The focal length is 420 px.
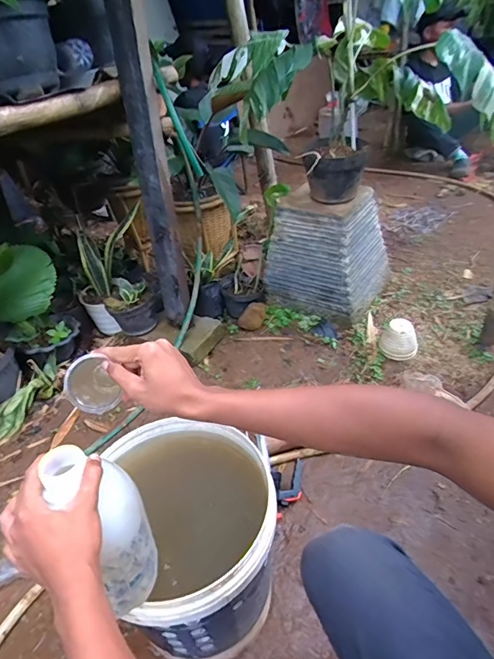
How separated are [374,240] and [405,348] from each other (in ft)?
1.534

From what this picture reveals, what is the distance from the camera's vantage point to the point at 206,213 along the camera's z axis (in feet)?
5.384

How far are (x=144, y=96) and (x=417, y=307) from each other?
4.001 ft

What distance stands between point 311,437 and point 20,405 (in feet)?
3.907

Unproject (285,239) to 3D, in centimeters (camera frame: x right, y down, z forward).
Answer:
(14.5, -33.8, 158.4)

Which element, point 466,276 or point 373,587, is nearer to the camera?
point 373,587

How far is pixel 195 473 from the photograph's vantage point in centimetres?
74.6

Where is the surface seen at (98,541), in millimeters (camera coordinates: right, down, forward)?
(-145, 207, 410)

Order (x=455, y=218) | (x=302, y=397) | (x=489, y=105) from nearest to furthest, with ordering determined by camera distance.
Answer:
(x=302, y=397) → (x=489, y=105) → (x=455, y=218)

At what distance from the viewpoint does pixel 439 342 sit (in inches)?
58.55

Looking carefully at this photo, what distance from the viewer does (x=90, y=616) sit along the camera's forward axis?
35.2cm

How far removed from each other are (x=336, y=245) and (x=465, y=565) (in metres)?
0.989

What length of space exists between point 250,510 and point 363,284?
3.661 feet

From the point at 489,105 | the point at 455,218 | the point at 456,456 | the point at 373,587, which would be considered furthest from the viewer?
the point at 455,218

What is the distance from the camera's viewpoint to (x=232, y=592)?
1.947ft

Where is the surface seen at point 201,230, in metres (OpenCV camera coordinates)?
(-0.172, -0.372, 1.583)

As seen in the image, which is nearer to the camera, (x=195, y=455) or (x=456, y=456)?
(x=456, y=456)

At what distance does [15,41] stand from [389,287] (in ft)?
4.860

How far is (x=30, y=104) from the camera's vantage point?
3.325 feet

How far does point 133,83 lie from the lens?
3.801 ft

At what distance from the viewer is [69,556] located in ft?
1.273

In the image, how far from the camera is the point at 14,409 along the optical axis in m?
1.311
